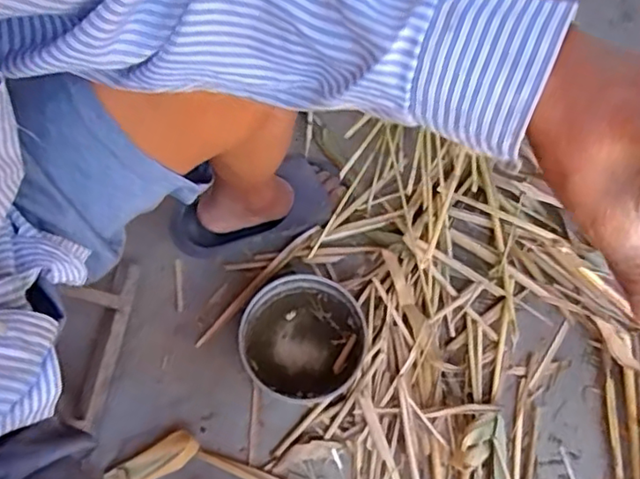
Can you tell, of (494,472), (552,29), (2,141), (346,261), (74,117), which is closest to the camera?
(552,29)

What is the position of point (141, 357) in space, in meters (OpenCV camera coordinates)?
(-0.249, 0.165, 0.844)

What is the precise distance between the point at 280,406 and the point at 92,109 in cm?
50.0

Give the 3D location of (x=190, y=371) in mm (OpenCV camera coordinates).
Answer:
(-177, 181, 830)

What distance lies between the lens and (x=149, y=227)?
886mm

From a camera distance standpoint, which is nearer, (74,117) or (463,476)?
(74,117)

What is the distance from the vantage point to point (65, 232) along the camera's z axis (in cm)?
48.9

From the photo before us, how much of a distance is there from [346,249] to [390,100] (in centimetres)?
58.1

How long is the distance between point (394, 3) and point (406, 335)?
1.969 feet

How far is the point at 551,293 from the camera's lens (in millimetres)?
842

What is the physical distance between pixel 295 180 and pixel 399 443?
383mm

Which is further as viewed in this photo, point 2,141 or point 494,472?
point 494,472

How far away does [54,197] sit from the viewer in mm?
469

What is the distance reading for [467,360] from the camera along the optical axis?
2.709ft

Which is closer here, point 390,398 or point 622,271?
point 622,271

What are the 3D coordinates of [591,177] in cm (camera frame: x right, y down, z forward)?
(11.9, -2.7, 26.4)

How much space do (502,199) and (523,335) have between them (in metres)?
0.197

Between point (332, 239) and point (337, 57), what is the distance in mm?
586

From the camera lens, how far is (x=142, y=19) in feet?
1.065

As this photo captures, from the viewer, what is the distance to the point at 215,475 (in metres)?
0.778

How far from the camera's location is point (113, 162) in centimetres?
46.1

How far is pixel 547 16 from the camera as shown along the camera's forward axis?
0.270 m

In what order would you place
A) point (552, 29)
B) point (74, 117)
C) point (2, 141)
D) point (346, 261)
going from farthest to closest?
point (346, 261) → point (74, 117) → point (2, 141) → point (552, 29)
